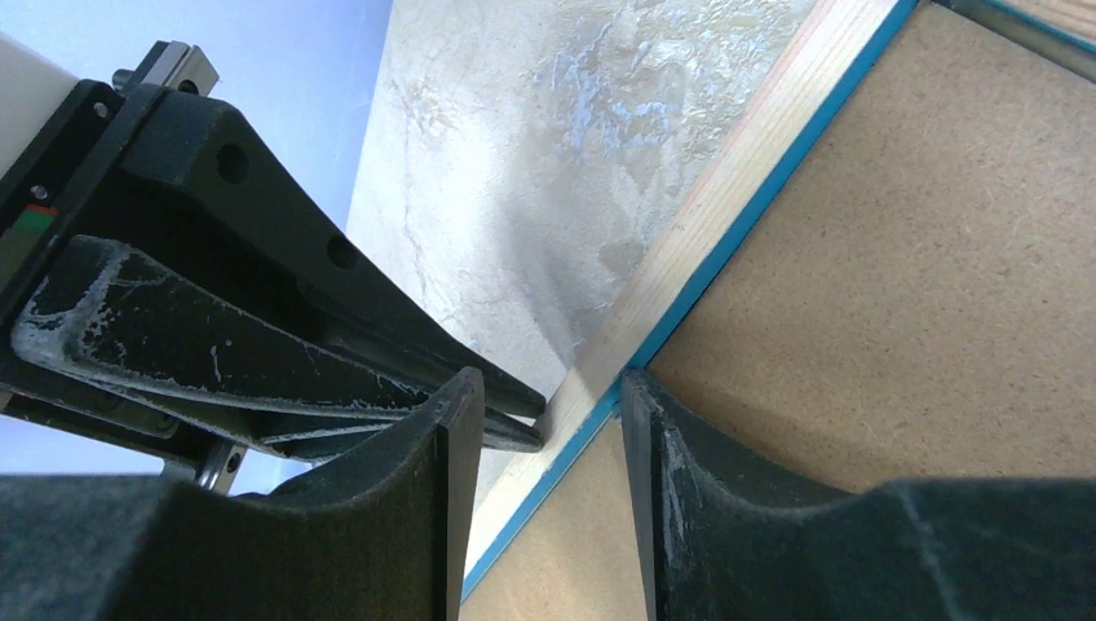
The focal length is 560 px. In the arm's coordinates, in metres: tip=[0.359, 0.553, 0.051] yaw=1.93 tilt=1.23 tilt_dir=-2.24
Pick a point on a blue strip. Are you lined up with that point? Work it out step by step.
Blue strip: at (728, 245)
Spot straight below the gripper: (552, 377)
Offset right in the picture: about 0.045 m
Offset up in the picture: about 0.030 m
Picture right, in the arm's axes = (cos(yaw), sin(yaw)) = (cos(1.93), sin(1.93)) = (-0.352, 0.936)
Picture up, in the arm's axes = (-sin(yaw), cos(yaw)) = (-0.936, -0.352)
Move = offset right * picture right + offset up * picture up = 0.045 * (-0.352, 0.936) + 0.030 * (-0.936, -0.352) = (-0.044, 0.032) m
New position = tip + move = (0.359, 0.553) + (-0.044, 0.032) = (0.315, 0.585) m
Length of the move = sqrt((-0.044)^2 + 0.032^2) = 0.054 m
Lined up (within 0.02 m)? 0.054 >= 0.02, so no
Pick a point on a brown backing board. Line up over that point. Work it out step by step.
Brown backing board: at (953, 152)
Spot straight below the gripper: (552, 377)
Offset right in the picture: about 0.089 m
Offset up in the picture: about 0.039 m
Picture right, in the arm's axes = (cos(yaw), sin(yaw)) = (cos(1.93), sin(1.93)) = (-0.352, 0.936)
Picture up, in the arm's axes = (-sin(yaw), cos(yaw)) = (-0.936, -0.352)
Move = offset right * picture right + offset up * picture up = 0.089 * (-0.352, 0.936) + 0.039 * (-0.936, -0.352) = (-0.068, 0.070) m
New position = tip + move = (0.359, 0.553) + (-0.068, 0.070) = (0.291, 0.623) m
Length of the move = sqrt((-0.068)^2 + 0.070^2) = 0.098 m
Lined up before the move (within 0.02 m)? 0.098 >= 0.02, so no
